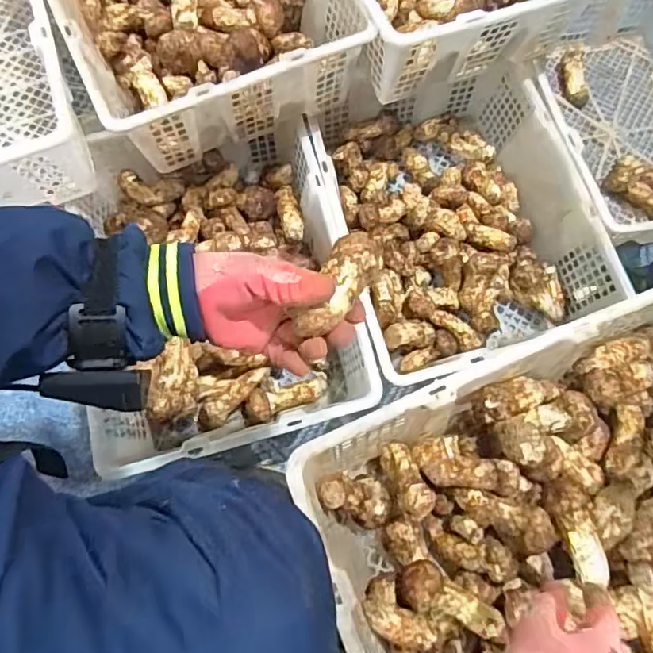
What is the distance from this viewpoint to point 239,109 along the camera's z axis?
66.5cm

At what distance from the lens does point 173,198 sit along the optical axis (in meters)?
0.811

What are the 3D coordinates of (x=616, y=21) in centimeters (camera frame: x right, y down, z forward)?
(54.5, -57.1, 94.0)

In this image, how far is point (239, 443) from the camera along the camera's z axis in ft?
2.244

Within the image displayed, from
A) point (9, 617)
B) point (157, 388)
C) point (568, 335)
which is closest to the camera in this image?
point (9, 617)

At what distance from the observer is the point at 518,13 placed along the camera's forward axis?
628mm

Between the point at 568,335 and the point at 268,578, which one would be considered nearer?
the point at 268,578

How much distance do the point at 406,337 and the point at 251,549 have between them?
0.461 m

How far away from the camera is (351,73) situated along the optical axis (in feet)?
2.523

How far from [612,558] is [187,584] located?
47.1 cm

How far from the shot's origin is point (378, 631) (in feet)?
1.792

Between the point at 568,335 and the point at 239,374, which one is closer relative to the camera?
the point at 568,335

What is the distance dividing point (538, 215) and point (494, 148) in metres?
0.143

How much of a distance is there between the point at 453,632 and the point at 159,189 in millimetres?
654

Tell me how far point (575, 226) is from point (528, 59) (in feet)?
0.888

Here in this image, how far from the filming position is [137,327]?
37.8 centimetres

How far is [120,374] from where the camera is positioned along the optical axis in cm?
39.6

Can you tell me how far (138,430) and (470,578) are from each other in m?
0.465

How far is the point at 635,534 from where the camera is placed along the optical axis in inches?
22.42

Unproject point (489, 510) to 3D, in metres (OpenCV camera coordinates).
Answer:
(0.160, 0.172, 0.567)

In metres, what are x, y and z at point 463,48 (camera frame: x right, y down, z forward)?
(0.188, -0.380, 0.693)

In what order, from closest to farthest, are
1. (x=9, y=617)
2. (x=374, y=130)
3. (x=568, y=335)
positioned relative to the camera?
(x=9, y=617)
(x=568, y=335)
(x=374, y=130)

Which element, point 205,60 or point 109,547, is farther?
point 205,60
